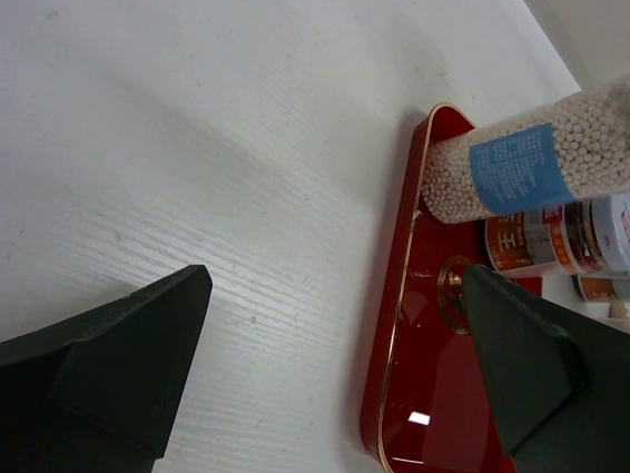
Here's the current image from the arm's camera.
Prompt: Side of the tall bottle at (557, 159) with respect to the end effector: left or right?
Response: I'm going with right.

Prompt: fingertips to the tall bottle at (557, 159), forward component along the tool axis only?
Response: About 9.1 centimeters along the axis.

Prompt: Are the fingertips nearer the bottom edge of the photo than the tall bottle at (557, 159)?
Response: Yes.

